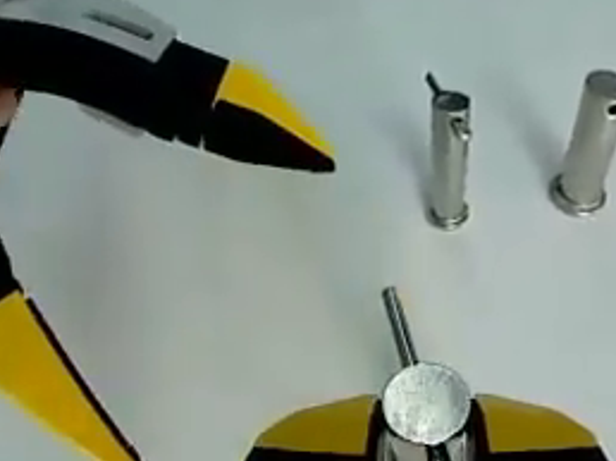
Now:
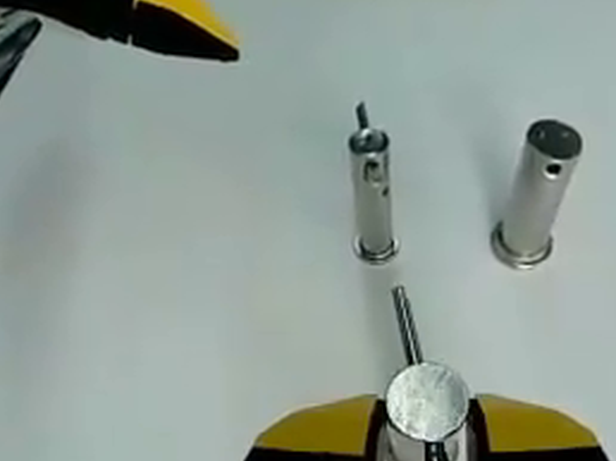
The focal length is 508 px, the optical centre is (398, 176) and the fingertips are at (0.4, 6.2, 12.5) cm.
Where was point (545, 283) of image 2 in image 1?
[604, 226]
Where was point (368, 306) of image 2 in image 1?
[443, 273]
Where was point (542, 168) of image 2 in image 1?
[603, 111]
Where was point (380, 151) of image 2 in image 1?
[463, 109]
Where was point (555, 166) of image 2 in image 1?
[615, 107]
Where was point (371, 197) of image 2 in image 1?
[455, 155]
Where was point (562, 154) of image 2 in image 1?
out of view
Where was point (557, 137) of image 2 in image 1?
[612, 83]
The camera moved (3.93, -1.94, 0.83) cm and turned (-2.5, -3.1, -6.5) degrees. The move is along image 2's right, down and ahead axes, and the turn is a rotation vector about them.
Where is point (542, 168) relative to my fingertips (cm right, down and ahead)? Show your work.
In image 1: (603, 111)
Lens distortion: too large to triangulate
Depth ~ 16.4 cm
Right of the camera ~ 4.8 cm
Down from the camera ~ -0.3 cm
From the fingertips = (right, down, depth) - fingertips = (4.8, -0.3, 16.4) - (0.4, 6.2, 12.5) = (4.4, -6.5, 3.9) cm
Is that point where the fingertips would close? no
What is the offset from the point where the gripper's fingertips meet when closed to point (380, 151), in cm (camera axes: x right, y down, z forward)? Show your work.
In image 1: (463, 109)
Lens distortion: small
Corrected for the turn = (463, 109) rotated by (2.5, 3.1, 6.5) degrees = (500, 95)
Shift in x = 500 - 380 = 120 px
Pixels from centre = 500 - 398 = 102 px
Depth = (focal length * move right - pixels from centre * move ahead) / shift = (508 * 3.93 - 102 * 0.83) / 120 = (1996.44 - 84.66) / 120 = 1911.78 / 120 = 15.9 cm
Right of the camera = (x - centre x) * depth / focal length = (380 - 398) * 15.9 / 508 = -0.6 cm
Down from the camera = (y - centre y) * depth / focal length = (151 - 176) * 15.9 / 508 = -0.8 cm
From the fingertips = (right, down, depth) - fingertips = (-0.6, -0.8, 15.9) - (0.4, 6.2, 12.5) = (-1.0, -7.0, 3.4) cm
Is that point where the fingertips would close? no
